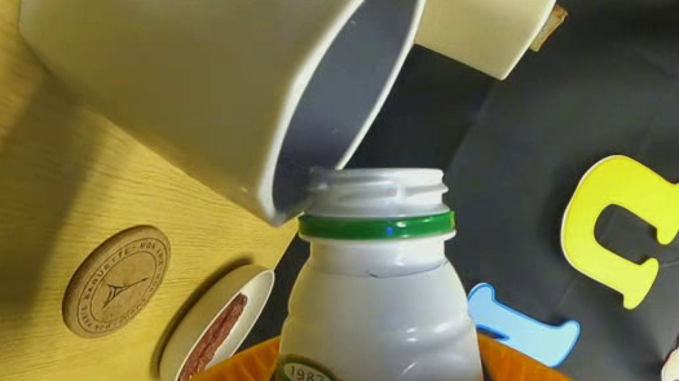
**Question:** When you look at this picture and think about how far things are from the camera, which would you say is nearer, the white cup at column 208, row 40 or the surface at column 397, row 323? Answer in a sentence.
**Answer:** For the white cup at column 208, row 40 versus the surface at column 397, row 323, closer to the camera is the white cup at column 208, row 40.

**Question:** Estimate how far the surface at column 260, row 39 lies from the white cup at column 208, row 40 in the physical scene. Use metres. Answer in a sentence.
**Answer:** Taking depth into account, the white cup at column 208, row 40 and the surface at column 260, row 39 are 0.010 m apart.

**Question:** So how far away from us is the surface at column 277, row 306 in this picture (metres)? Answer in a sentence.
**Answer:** Seen from the camera, the surface at column 277, row 306 lies at a depth of 0.768 m.

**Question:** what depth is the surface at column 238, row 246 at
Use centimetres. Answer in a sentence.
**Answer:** The distance from the camera to the surface at column 238, row 246 is 45.1 cm.

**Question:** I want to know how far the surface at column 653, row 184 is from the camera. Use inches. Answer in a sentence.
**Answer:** In camera coordinates, the surface at column 653, row 184 has a depth of 25.3 in.

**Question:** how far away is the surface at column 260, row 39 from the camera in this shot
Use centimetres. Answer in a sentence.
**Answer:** The distance between the lens and the surface at column 260, row 39 is 6.6 cm.

